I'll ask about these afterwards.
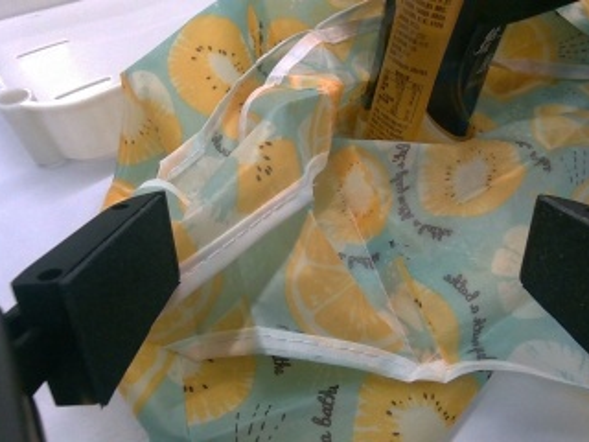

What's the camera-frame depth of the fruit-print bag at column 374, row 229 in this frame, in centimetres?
15.3
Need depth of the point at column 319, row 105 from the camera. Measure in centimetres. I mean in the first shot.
13.3
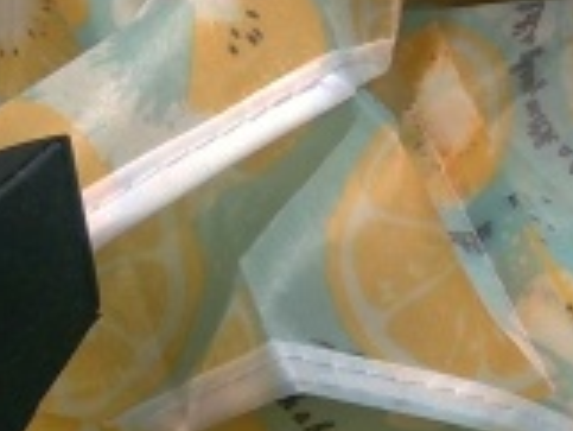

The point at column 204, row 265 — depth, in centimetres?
12.3
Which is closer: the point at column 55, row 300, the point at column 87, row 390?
point at column 55, row 300
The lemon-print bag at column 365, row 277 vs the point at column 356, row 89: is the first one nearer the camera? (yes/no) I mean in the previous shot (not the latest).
yes
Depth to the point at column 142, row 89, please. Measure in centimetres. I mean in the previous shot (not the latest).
17.4
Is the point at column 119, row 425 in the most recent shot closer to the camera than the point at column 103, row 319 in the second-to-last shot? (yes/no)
no
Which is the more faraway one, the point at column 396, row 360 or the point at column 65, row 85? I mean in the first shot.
point at column 65, row 85
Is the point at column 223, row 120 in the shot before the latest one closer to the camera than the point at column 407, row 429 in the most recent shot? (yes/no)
no
